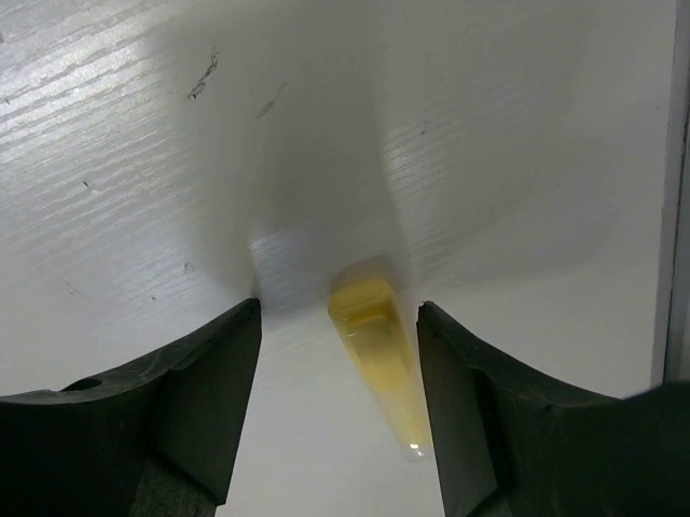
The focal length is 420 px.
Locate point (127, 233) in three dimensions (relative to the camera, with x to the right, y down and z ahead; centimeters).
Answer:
(-6.7, -0.7, 12.3)

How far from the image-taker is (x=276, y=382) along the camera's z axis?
0.174m

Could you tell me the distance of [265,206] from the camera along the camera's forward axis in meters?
0.126

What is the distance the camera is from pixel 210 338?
0.343 ft

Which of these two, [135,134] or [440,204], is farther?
[440,204]

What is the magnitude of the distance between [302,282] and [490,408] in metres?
0.088

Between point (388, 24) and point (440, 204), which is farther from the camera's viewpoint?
point (440, 204)

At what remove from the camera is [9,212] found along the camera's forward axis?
0.114m

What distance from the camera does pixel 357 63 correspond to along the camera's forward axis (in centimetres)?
10.7

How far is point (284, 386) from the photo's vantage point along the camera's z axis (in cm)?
17.6

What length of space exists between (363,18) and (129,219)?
0.275 ft

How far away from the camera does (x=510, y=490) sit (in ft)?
0.214

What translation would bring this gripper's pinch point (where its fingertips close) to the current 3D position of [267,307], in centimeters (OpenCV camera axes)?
(-2.5, -0.1, 0.0)

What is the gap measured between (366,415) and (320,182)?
123 millimetres

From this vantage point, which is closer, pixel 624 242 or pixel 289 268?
pixel 289 268

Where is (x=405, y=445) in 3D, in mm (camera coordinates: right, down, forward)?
(25, 94, 208)

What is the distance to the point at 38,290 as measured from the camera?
0.129 meters

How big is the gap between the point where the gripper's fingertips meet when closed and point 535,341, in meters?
0.097

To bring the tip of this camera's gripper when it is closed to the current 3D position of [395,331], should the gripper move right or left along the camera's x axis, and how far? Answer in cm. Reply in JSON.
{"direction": "right", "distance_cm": 2.0}

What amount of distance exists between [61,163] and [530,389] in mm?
122

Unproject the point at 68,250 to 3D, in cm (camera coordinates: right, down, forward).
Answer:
(-8.4, -0.1, 12.3)

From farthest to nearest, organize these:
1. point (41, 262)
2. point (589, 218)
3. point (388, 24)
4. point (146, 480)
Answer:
point (589, 218)
point (41, 262)
point (388, 24)
point (146, 480)

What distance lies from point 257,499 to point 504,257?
187mm

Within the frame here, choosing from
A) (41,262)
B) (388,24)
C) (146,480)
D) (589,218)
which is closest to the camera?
(146,480)

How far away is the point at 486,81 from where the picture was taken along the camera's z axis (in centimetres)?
11.5

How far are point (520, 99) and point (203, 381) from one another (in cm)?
11.2

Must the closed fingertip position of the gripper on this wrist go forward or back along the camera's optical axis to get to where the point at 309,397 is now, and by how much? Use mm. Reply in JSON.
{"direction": "forward", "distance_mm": 35}
